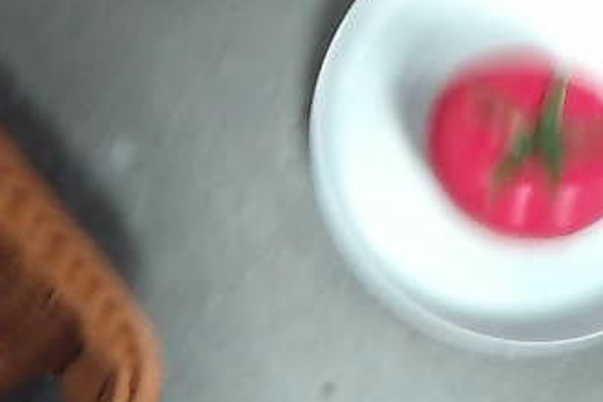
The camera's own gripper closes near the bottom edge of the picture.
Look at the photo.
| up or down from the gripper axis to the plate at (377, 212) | Down. |
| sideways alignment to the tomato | Right 6 centimetres. |
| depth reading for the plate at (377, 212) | 37 centimetres. |
